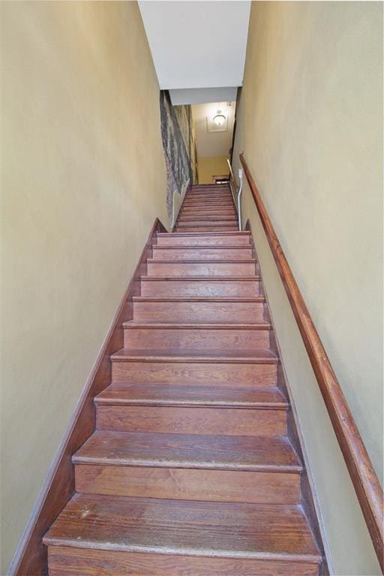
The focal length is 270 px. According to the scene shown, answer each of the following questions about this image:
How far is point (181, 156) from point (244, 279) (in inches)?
152

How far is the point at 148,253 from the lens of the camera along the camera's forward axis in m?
2.59

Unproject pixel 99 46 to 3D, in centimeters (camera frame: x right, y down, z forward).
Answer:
(-54, -140, 159)

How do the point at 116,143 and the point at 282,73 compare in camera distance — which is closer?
the point at 282,73

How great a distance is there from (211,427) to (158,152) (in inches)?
117

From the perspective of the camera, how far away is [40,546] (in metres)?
0.93

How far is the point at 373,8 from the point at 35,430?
151 cm

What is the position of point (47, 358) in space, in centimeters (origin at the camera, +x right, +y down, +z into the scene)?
(-54, 27, 103)

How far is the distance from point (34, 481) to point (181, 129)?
555cm

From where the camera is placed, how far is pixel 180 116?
16.2 ft

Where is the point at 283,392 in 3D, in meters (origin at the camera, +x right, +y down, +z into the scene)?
(0.47, 0.54, 1.41)

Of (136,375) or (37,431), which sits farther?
(136,375)

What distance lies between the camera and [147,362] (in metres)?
1.62

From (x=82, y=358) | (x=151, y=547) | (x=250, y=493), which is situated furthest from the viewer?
(x=82, y=358)

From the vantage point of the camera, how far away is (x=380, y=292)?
2.00ft

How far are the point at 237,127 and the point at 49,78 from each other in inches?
148

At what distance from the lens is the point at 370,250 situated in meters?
0.65

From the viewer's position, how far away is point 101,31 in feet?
5.31

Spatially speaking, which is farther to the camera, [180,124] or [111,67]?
[180,124]

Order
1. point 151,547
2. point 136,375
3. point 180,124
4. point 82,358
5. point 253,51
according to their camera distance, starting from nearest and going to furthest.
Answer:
point 151,547 < point 82,358 < point 136,375 < point 253,51 < point 180,124

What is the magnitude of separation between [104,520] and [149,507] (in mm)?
168

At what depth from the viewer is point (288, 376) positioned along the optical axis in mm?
1380

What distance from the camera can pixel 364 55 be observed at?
67 centimetres
